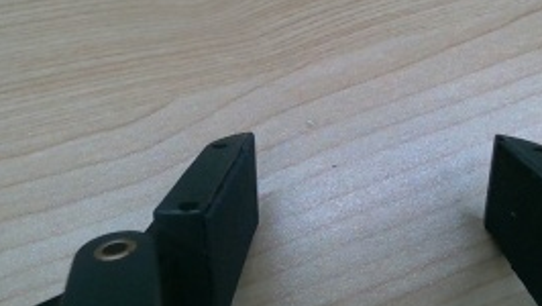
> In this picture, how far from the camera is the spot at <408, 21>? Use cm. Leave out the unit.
13.6
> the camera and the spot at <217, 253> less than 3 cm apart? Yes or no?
no
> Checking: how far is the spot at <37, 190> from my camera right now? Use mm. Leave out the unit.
121
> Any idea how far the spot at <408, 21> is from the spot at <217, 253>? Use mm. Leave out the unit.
101
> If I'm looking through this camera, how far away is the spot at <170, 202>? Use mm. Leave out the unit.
71
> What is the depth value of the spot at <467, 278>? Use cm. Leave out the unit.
9.7
